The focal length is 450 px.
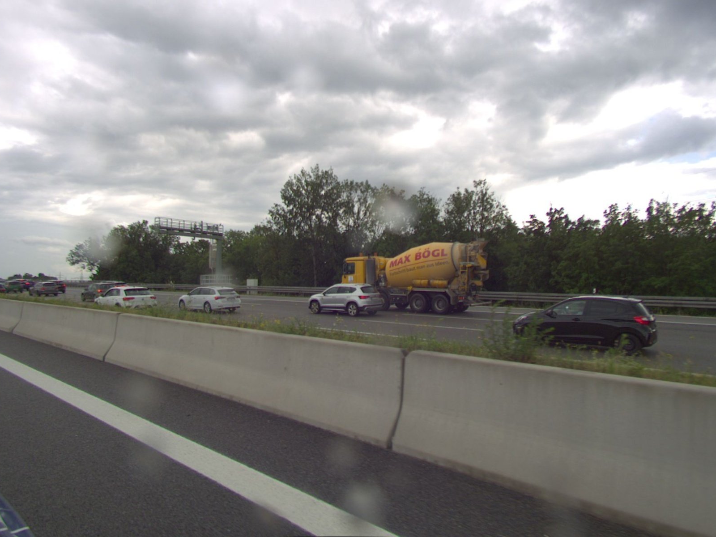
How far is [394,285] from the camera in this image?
25.8m

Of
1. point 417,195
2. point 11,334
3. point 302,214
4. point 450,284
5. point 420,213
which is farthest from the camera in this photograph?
point 417,195

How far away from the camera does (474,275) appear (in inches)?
905

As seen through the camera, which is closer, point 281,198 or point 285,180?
point 285,180

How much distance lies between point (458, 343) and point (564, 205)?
55.3 meters

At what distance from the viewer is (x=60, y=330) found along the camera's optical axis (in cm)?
929

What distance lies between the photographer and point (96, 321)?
820cm

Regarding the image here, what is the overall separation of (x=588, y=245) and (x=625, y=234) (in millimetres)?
3812

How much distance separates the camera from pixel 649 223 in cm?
4935

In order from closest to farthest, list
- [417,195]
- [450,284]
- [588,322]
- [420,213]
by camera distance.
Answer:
[588,322]
[450,284]
[420,213]
[417,195]

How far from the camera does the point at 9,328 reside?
1138cm

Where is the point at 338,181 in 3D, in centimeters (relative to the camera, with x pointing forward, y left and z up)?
(7006, 299, 1327)

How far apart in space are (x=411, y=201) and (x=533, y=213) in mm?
16758

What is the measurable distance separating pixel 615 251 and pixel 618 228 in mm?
2880

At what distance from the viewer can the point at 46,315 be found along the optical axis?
10063 millimetres

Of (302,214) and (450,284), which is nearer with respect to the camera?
(450,284)

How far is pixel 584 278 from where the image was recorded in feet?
172

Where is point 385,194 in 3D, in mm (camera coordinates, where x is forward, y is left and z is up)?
(71364, -4399, 11494)

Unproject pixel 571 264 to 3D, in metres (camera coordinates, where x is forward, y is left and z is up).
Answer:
(53.98, -25.20, 0.44)

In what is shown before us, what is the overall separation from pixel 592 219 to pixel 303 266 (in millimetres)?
42768

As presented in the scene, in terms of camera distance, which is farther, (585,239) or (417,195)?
(417,195)

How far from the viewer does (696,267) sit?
4696 cm

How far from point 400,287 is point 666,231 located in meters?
46.7
